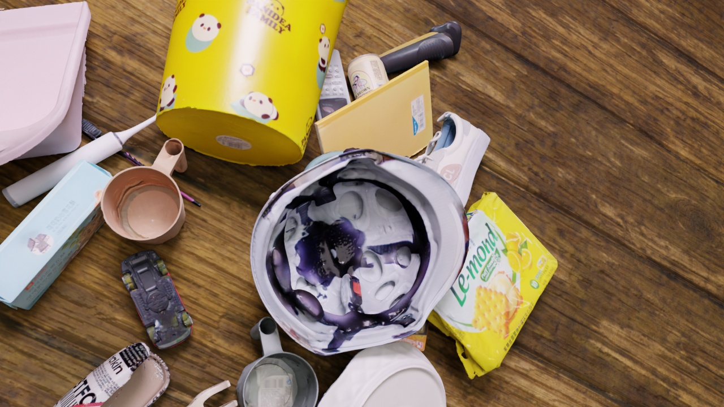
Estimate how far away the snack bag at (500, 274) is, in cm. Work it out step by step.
Endpoints: (539, 240), (465, 370)
Real span ~ 21.7 cm
Span in pixels = sqrt((539 - 465)**2 + (370 - 240)**2) = 150 px
Focal length ~ 520 px
Depth = focal length * real span / span in pixels = 520 * 21.7 / 150 = 75.2 cm
